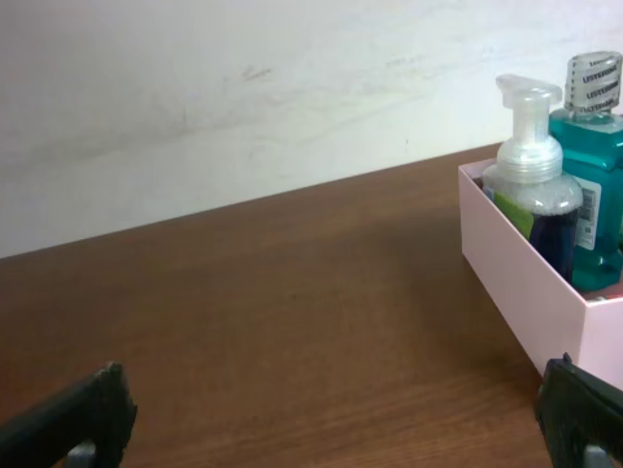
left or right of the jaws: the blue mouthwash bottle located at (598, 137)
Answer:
Right.
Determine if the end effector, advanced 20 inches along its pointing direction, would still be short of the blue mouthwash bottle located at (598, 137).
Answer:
No.
